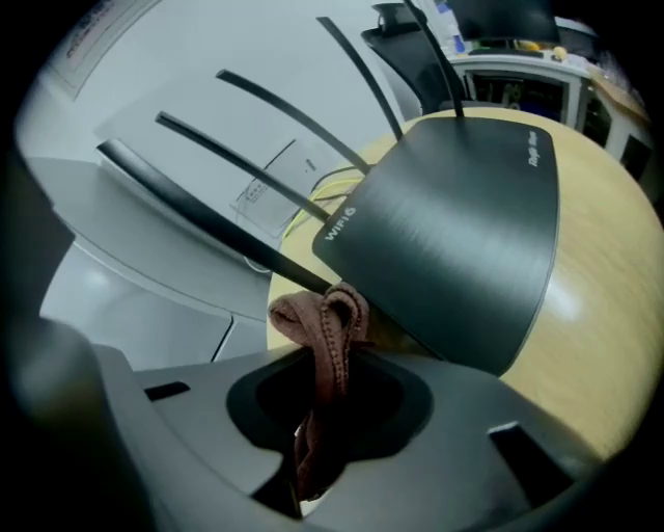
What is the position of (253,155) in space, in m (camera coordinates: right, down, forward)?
(-0.249, -0.336, 0.397)

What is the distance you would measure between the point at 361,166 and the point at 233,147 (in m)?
0.450

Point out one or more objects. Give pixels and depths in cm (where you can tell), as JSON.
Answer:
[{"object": "router", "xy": [458, 223]}, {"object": "pinkish-brown cloth", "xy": [322, 327], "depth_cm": 8.9}]

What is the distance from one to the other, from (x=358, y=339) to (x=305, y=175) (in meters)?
0.545

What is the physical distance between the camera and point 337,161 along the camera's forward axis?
52.6cm

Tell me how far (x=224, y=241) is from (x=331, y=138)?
5.57 inches

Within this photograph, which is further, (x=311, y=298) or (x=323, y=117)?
(x=323, y=117)

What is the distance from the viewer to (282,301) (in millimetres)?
95

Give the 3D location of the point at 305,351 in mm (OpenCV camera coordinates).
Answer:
(-17, 53, 85)

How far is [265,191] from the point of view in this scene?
0.475m

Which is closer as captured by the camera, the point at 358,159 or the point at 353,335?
the point at 353,335

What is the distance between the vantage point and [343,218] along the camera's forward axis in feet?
0.443

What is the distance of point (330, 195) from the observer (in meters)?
0.251

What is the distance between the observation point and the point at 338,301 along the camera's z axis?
0.310 ft

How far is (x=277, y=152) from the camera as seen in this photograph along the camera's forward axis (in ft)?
1.380

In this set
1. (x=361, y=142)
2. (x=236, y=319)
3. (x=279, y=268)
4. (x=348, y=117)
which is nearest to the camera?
(x=279, y=268)

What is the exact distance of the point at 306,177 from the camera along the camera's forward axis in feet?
1.638

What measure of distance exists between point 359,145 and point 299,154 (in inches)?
9.98
